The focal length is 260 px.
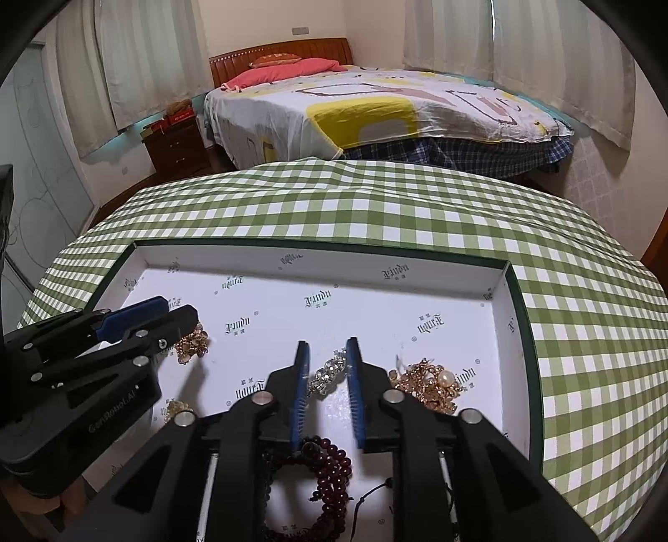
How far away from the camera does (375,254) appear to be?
6.23 inches

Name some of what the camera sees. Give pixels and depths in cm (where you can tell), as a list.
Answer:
- dark red bead bracelet (329, 463)
- gold chain (191, 344)
- pearl (446, 378): 11.7 cm
- silver rhinestone bracelet (329, 372)

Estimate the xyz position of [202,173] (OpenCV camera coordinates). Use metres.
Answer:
(-0.963, -0.887, 1.701)

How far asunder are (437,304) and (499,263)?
5.1cm

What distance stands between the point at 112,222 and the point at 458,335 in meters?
0.53

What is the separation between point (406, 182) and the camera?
0.31m

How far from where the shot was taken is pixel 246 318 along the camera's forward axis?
0.17m

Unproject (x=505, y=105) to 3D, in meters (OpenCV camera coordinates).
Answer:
(0.698, -0.700, 0.611)

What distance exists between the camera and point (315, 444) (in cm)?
10.1

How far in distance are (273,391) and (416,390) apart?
77mm

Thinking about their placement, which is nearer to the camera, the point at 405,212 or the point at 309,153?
the point at 405,212

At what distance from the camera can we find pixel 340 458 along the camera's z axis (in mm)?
97

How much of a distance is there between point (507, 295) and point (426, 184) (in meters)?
0.22

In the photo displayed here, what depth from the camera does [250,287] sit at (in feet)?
0.62

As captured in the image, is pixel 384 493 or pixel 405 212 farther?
pixel 405 212

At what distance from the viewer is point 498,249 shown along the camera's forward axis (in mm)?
185

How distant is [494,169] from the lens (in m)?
0.59

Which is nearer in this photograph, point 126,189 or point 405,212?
point 405,212
